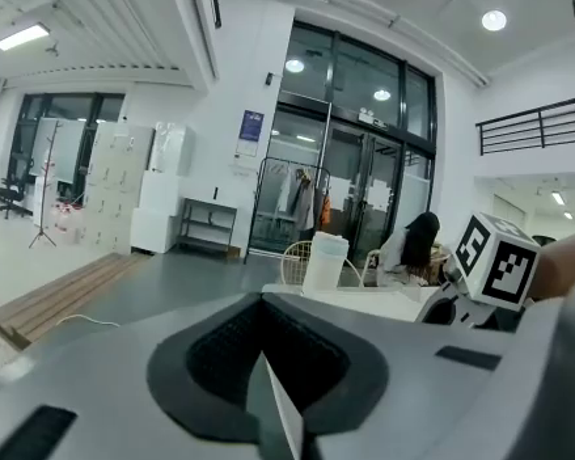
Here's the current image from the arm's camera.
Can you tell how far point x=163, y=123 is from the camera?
1.99 meters.

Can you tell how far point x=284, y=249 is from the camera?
3.25 meters.

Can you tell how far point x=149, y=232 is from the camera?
2.13 meters.

